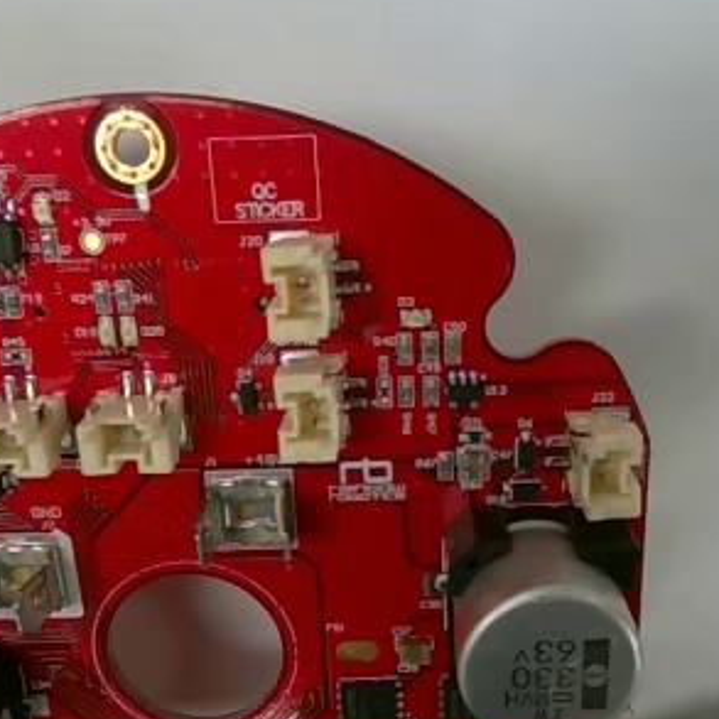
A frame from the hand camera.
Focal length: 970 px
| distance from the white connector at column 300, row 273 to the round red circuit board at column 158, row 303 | 1.5 cm |
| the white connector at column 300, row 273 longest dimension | 1.1 cm |
